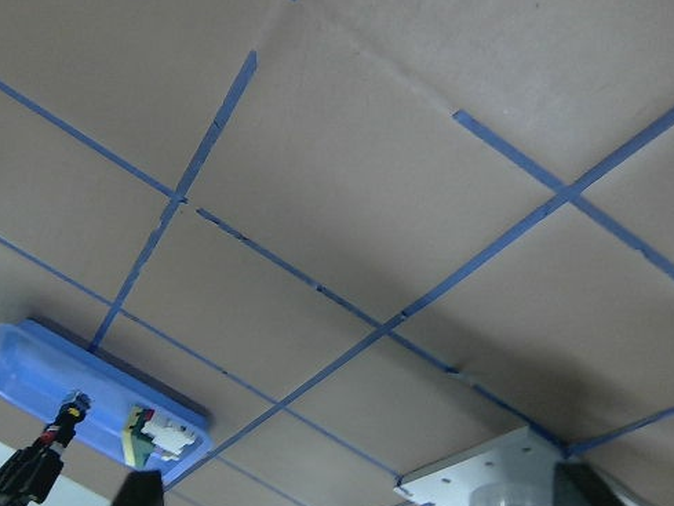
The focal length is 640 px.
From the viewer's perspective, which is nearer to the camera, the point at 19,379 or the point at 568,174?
the point at 568,174

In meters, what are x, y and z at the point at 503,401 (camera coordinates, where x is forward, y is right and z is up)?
(0.668, 0.171, -0.153)

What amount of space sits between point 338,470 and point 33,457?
398 mm

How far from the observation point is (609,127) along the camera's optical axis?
16.71 inches

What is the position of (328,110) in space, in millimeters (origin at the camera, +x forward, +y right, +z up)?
(476, -6, 105)

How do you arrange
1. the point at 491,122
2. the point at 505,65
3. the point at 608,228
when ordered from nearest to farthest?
1. the point at 505,65
2. the point at 491,122
3. the point at 608,228

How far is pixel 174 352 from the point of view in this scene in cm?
79.6

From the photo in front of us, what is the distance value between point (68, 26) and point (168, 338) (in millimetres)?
402

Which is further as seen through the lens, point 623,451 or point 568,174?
point 623,451

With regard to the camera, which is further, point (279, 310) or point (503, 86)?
point (279, 310)

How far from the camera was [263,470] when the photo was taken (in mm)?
970

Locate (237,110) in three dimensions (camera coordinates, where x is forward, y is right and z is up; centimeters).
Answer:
(49.9, -7.8, 11.1)

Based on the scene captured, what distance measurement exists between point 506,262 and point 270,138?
21.7 cm

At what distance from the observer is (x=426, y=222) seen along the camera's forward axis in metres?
0.527

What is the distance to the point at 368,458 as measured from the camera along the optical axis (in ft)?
2.766

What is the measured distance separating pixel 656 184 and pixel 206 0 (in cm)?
33.3

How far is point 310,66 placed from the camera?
45.4 centimetres

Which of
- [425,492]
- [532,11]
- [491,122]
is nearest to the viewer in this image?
[532,11]

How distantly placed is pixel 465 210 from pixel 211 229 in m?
0.243

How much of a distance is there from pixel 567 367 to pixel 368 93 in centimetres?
32.5

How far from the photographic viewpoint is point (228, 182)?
558 millimetres

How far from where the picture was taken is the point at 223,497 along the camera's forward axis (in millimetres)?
1094

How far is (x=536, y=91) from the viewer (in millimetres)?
421
